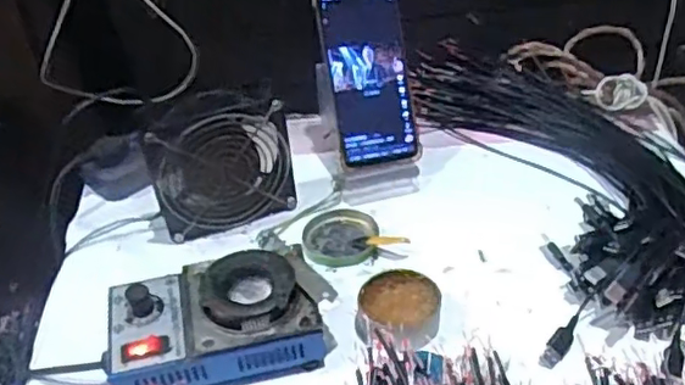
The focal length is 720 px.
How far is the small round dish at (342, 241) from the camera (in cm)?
64.5
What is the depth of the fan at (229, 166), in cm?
63.4
